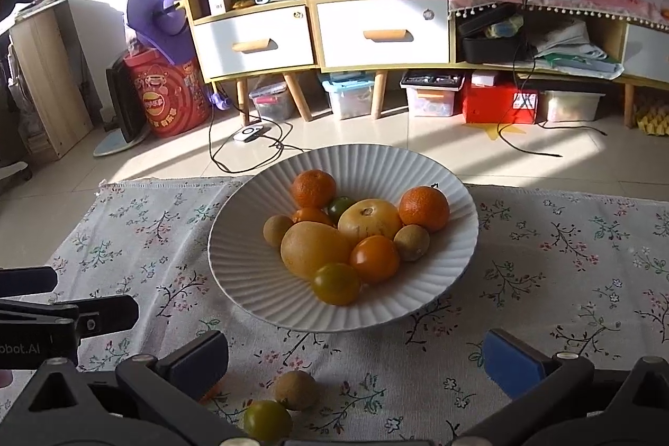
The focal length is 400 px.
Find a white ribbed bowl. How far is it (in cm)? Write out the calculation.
Location: (253, 274)
Edges: (207, 250), (478, 225)
Apparent span = sqrt((478 - 207)^2 + (250 - 225)^2) = 272 px
Physical span: about 20.4 cm
Distance = focal length * physical span / apparent span = 400 * 20.4 / 272 = 30.0 cm
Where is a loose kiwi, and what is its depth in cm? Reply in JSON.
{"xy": [295, 389], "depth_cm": 21.7}
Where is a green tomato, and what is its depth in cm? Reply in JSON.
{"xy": [267, 420], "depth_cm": 20.2}
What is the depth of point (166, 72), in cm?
115.4
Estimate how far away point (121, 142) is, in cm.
131.7
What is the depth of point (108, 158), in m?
1.28
